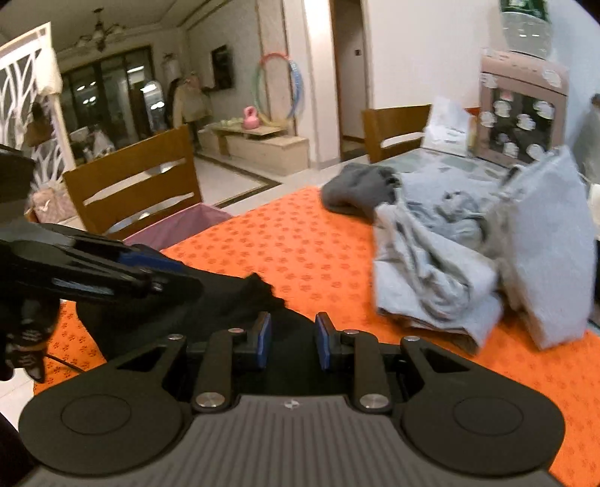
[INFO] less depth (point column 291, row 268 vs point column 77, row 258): Point column 77, row 258
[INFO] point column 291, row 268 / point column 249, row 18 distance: 360.1 cm
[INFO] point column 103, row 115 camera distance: 347.3 cm
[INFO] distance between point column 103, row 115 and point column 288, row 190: 369.3 cm
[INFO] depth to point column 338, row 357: 8.9 cm
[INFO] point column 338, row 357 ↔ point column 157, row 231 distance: 77.2 cm
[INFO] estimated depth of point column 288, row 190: 250.0 cm
